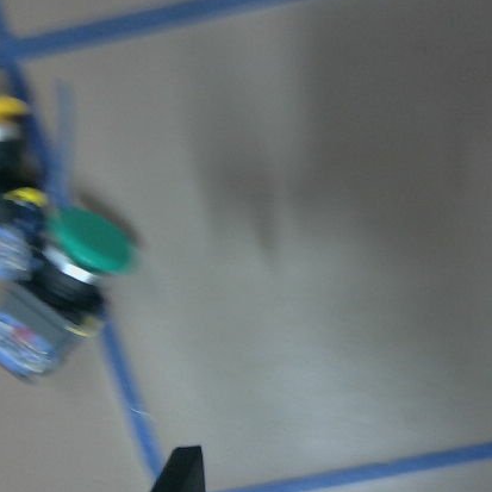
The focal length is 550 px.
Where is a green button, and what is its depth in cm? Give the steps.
Position in the image: (89, 238)
Endpoints: (62, 210), (122, 270)
Size in the image = √((122 − 62)² + (270 − 210)²) = 85 px
Real size ≈ 4.0 cm
Depth = focal length × real size ÷ size in the image = 550 × 4.0 ÷ 85 = 25.9 cm
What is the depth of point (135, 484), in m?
0.302
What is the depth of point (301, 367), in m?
0.286
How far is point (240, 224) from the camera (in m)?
0.270
